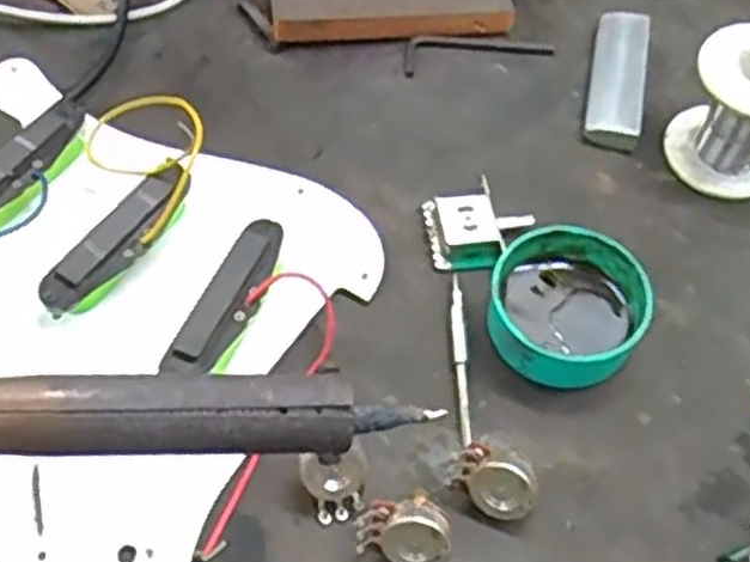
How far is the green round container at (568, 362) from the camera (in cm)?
36.9
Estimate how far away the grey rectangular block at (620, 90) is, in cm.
44.7
